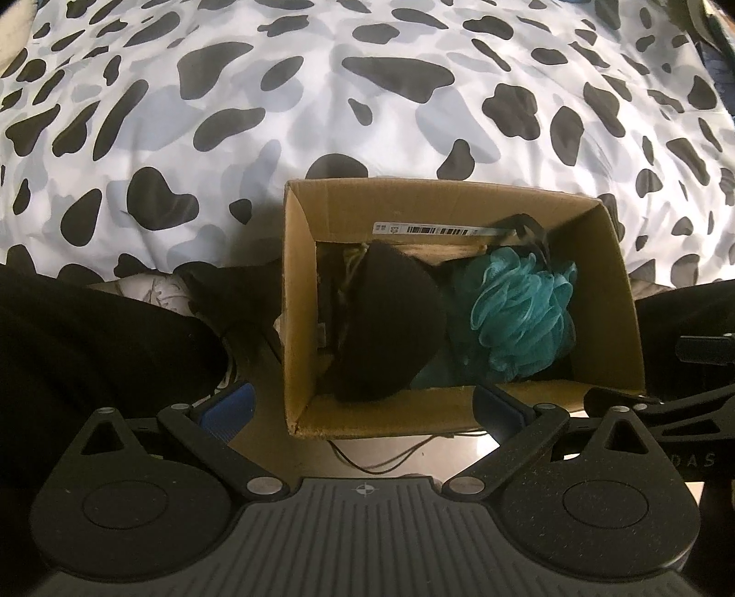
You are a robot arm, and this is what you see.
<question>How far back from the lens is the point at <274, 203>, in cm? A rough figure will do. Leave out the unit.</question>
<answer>27</answer>
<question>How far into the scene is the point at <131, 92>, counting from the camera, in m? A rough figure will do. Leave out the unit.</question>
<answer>0.23</answer>
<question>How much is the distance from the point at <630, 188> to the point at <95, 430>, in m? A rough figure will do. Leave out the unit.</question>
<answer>0.47</answer>
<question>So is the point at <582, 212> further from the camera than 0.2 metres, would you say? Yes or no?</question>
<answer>Yes.</answer>
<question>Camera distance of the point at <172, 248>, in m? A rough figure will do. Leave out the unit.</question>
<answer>0.29</answer>
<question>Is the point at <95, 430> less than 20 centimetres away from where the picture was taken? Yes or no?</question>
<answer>Yes.</answer>
